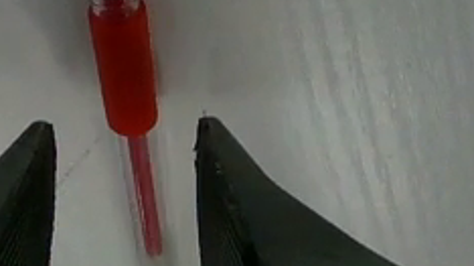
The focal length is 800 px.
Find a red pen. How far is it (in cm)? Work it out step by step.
Location: (120, 13)
Edge pixels: (106, 110), (156, 102)
Apparent size = √((156 - 106)² + (110 - 102)²) = 51 px
Actual size ≈ 1.0 cm
Depth = focal length · actual size / apparent size = 800 · 1.0 / 51 = 15.7 cm
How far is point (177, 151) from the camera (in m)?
0.178
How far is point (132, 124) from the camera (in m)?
0.161
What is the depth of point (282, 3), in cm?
14.5
